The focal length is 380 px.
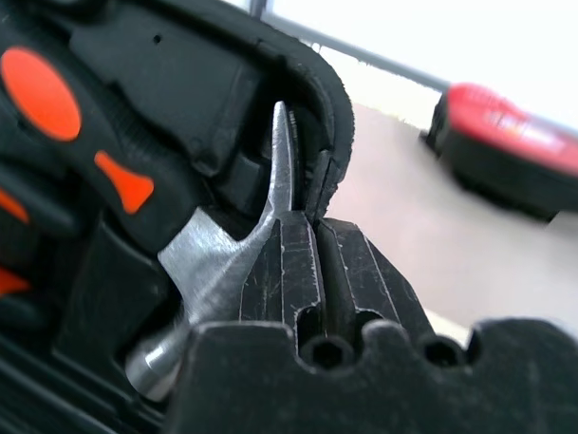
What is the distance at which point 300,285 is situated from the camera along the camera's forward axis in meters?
0.073

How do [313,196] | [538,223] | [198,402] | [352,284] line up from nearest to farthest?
[198,402]
[352,284]
[313,196]
[538,223]

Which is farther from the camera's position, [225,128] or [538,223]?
[538,223]

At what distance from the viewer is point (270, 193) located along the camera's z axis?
12.7 centimetres

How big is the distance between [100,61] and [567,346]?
16.5 cm

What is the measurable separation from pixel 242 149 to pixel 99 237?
7.5 centimetres

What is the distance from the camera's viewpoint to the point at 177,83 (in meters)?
0.141

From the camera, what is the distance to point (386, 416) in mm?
50

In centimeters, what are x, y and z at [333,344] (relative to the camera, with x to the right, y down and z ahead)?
(0.8, 2.3, 6.7)

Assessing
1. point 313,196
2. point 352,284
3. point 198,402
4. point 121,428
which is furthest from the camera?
point 121,428

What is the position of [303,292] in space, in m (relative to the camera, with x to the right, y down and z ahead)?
(0.003, 0.014, 0.071)

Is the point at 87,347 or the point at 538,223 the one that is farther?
the point at 538,223

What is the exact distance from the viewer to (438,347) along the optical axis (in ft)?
0.203

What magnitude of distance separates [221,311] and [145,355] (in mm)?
47

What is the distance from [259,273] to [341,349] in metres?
0.023

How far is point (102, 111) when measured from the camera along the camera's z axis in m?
0.140

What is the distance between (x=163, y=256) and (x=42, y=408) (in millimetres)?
79

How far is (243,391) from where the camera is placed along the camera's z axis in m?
0.053

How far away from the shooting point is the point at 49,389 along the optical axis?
0.151m

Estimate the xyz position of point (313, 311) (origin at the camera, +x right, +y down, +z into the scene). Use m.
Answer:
(0.005, 0.017, 0.069)

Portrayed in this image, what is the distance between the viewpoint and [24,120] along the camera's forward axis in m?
0.146

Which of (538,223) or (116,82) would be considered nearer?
(116,82)
